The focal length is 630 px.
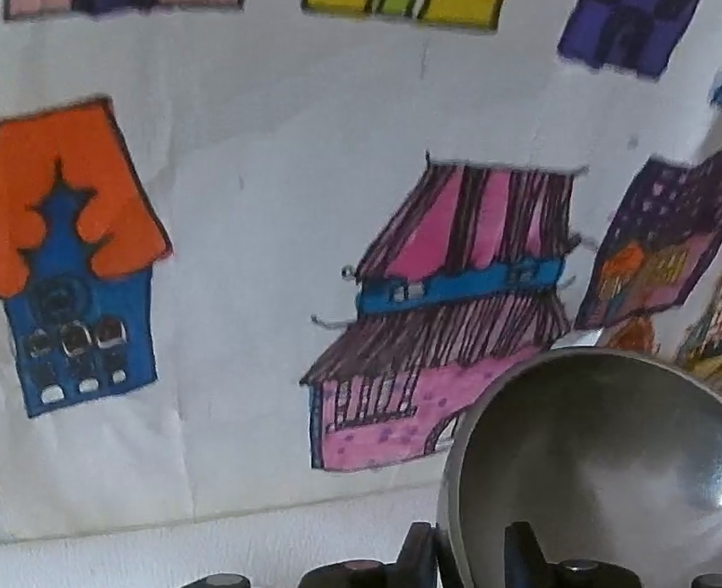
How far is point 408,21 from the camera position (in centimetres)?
12.1

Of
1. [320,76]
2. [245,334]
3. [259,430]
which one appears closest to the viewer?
[320,76]

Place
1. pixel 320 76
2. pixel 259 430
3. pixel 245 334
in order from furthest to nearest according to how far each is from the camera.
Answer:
pixel 259 430, pixel 245 334, pixel 320 76

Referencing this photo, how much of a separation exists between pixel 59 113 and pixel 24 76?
11 millimetres

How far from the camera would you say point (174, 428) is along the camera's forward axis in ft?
0.561

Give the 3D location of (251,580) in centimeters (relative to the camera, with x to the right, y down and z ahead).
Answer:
(-3.6, 8.6, 18.0)

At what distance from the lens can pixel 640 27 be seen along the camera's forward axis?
0.134 metres

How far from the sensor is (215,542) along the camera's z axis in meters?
0.188

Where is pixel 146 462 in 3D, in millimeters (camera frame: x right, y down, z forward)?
(-65, 47, 175)

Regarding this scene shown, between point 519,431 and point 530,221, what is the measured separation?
0.059 metres

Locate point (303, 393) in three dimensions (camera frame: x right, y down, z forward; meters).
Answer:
(-0.017, 0.028, 0.180)

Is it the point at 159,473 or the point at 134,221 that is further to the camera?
the point at 159,473

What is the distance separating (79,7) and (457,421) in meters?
0.172

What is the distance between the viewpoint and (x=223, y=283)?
0.149 metres

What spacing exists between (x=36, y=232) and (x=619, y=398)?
0.166 m

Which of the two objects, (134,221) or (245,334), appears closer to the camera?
(134,221)

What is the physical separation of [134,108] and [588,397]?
0.479 feet

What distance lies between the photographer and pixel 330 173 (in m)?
0.139

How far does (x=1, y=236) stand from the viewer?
12.1 cm

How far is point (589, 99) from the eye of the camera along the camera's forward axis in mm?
144

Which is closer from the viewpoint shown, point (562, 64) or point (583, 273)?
point (562, 64)

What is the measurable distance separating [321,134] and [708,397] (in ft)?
0.466

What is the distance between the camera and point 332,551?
0.635 feet
